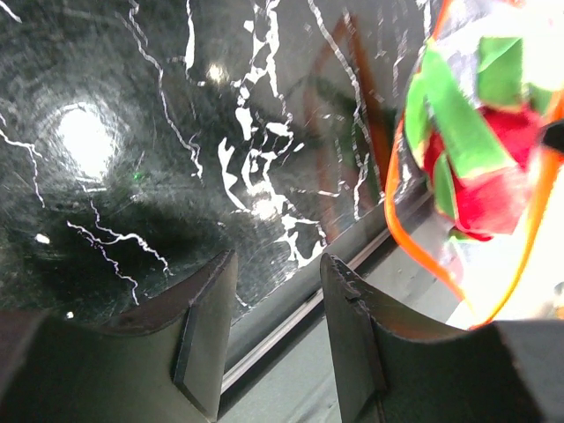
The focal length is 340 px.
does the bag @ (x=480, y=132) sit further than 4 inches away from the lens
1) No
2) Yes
2
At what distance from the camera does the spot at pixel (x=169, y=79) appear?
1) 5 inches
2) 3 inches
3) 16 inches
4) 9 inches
1
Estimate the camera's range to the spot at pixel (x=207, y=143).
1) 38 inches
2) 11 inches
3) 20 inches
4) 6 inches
4
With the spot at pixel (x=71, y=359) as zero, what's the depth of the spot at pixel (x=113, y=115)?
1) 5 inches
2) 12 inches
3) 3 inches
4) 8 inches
3
